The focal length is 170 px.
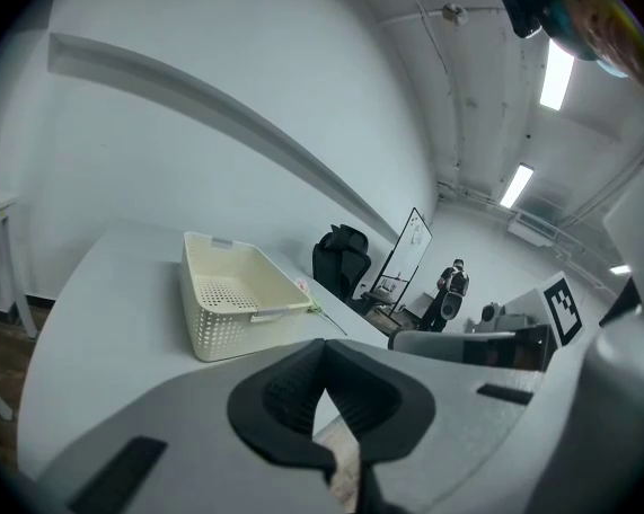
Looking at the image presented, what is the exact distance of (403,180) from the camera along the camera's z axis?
6.694ft

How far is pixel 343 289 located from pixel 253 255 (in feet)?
3.31

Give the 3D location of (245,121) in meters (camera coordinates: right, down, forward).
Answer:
(-0.456, -0.803, 0.806)

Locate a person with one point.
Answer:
(452, 286)

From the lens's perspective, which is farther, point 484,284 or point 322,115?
point 484,284

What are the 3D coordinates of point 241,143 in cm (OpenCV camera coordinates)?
(-48.0, -67.8, 86.1)

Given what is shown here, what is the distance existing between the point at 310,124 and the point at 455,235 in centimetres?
405.1

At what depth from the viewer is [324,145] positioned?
109.9 centimetres

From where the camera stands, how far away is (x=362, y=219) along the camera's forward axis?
200.5cm

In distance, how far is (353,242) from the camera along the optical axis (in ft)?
4.50

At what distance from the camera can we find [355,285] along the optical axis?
55.99 inches

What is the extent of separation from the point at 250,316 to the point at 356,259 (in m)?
1.15

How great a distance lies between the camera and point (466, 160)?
6.967 feet

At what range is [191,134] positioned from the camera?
658 millimetres

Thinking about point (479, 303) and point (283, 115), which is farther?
point (479, 303)

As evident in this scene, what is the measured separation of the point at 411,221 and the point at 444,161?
1.76 meters

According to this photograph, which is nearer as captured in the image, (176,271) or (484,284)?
(176,271)

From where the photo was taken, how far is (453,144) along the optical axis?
1.83 metres
